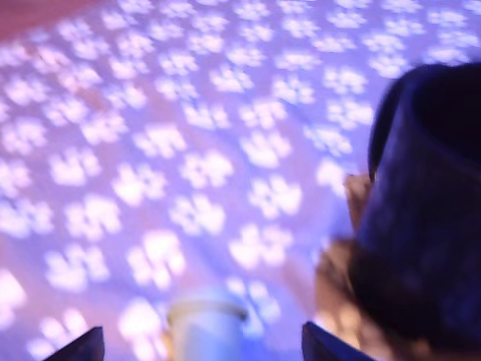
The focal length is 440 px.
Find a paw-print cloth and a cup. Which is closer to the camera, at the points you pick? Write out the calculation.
Paw-print cloth: pixel (139, 151), depth ≈ 30.1 cm
Cup: pixel (207, 317), depth ≈ 18.0 cm
Comparison: 18.0 < 30.1
Closer to the camera: cup
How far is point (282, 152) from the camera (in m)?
0.289
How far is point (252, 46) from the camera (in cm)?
38.6
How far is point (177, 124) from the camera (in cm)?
31.8
